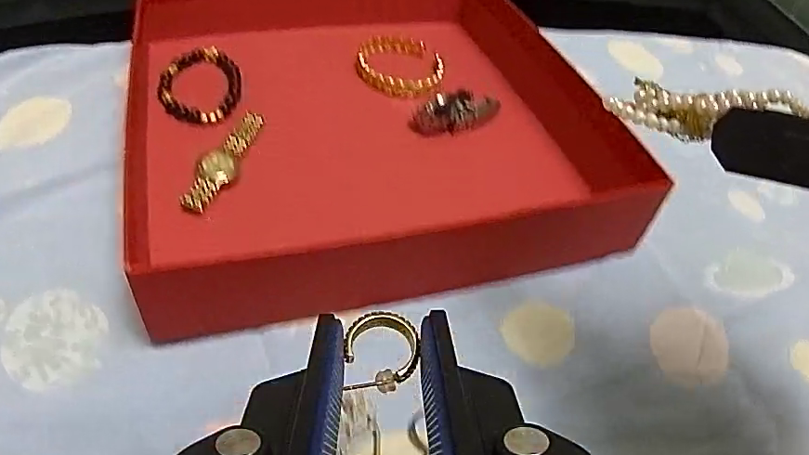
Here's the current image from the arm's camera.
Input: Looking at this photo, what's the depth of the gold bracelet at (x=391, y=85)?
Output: Approximately 35.3 cm
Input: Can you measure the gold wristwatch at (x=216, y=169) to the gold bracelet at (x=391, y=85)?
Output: Approximately 12.7 cm
